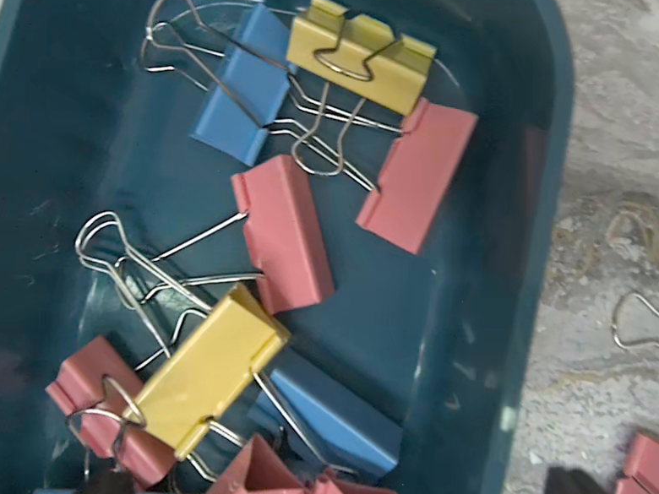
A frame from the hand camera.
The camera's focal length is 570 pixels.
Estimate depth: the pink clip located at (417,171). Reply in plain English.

The pink clip located at (417,171) has a depth from the camera of 8.1 in.

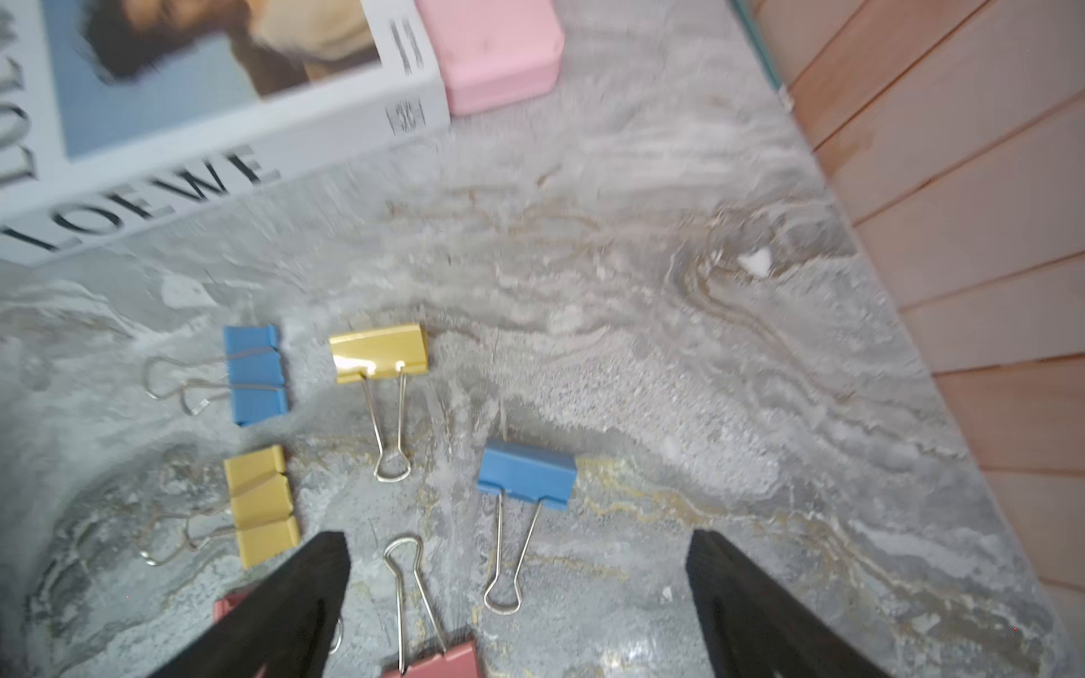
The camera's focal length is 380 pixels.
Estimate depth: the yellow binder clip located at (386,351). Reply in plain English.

The yellow binder clip located at (386,351) has a depth from the camera of 8.5 in.

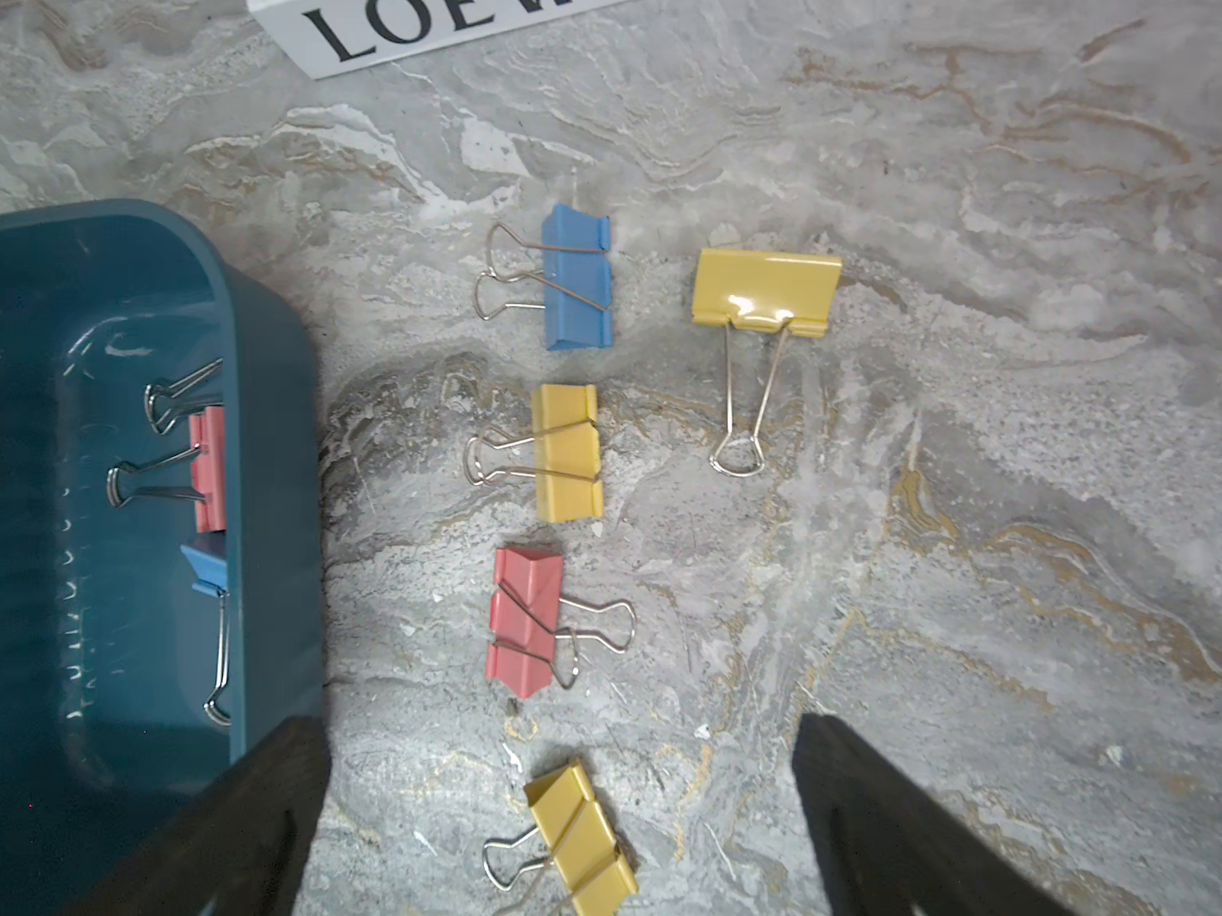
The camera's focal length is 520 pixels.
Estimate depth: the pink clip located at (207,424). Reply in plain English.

The pink clip located at (207,424) has a depth from the camera of 8.8 in.

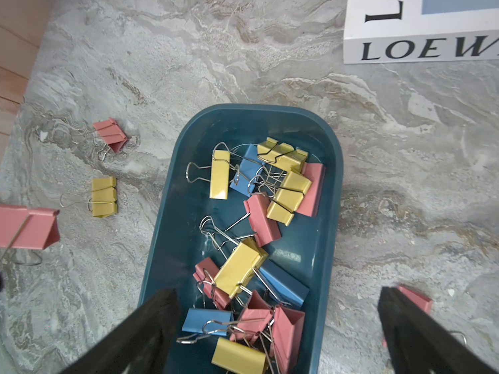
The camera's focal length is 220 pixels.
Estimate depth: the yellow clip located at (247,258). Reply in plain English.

The yellow clip located at (247,258) has a depth from the camera of 8.7 in.

